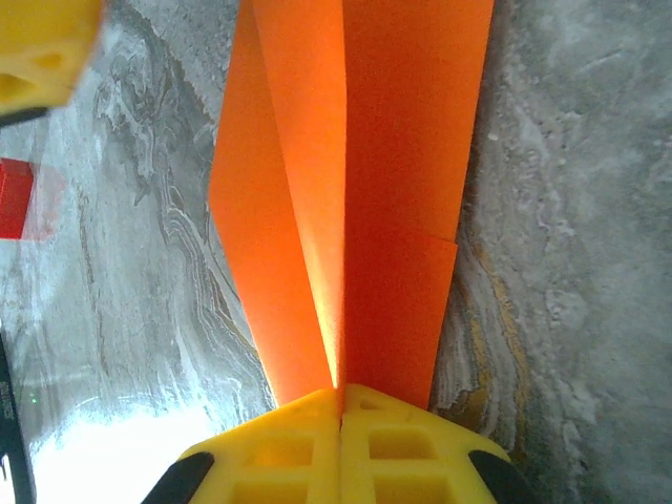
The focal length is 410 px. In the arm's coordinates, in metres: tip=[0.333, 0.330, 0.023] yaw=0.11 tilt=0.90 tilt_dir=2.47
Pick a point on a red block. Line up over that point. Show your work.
Red block: at (15, 197)
Going straight down, the gripper lands at: (359, 402)
Error right in the image ≈ -0.362 m
Error up in the image ≈ 0.121 m
Image right, in the arm's axes = (cos(yaw), sin(yaw)) = (cos(0.11), sin(0.11)) = (0.994, 0.110)
Image up, in the arm's axes = (-sin(yaw), cos(yaw)) = (-0.110, 0.994)
Move = error right · image right + error up · image up = -0.362 · (0.994, 0.110) + 0.121 · (-0.110, 0.994) = (-0.373, 0.080) m
New position = tip + move = (0.333, 0.330) + (-0.373, 0.080) = (-0.040, 0.410) m
Length of the move = √((-0.373)² + 0.080²) = 0.381 m
Already lined up (within 0.02 m)? 0.381 ≥ 0.02, so no
